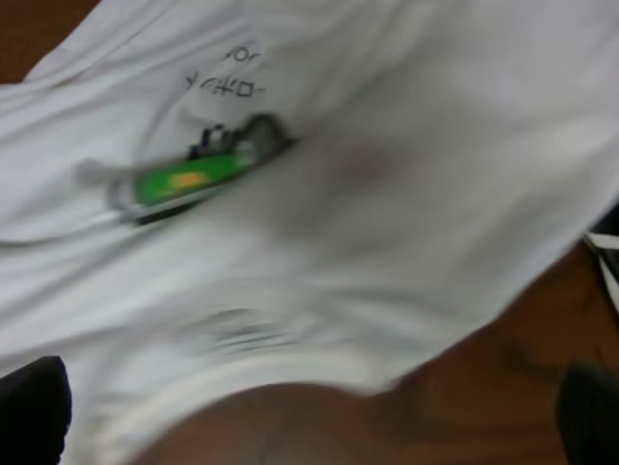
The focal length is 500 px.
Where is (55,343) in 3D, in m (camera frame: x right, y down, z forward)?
(-0.153, 0.067, 0.300)

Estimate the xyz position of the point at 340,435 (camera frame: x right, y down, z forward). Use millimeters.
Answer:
(17, 115, 285)

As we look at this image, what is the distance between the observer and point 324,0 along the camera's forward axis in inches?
13.81

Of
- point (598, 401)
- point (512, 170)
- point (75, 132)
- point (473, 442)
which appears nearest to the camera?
point (598, 401)

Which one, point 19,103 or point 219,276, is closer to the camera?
point 219,276

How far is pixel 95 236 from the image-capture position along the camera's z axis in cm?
31.4

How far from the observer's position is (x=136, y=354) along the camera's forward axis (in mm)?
298

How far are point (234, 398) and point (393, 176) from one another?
166 mm

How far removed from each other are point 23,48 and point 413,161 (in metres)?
0.287

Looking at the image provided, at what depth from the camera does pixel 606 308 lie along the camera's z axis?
0.298 m

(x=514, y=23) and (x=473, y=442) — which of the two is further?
(x=514, y=23)

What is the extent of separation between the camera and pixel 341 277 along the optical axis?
0.300m

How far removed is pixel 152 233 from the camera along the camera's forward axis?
1.020ft

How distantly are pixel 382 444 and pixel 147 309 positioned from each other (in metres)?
0.159

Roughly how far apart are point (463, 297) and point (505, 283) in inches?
1.06

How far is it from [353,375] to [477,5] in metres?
0.254

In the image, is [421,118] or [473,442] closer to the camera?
[473,442]

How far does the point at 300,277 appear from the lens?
301mm

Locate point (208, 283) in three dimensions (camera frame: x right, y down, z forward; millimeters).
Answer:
(-62, 31, 305)

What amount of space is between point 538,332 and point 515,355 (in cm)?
2.0

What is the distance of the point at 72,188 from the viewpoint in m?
0.322

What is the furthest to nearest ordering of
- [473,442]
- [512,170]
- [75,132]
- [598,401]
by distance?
[75,132]
[512,170]
[473,442]
[598,401]

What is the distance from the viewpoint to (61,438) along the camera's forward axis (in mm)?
95
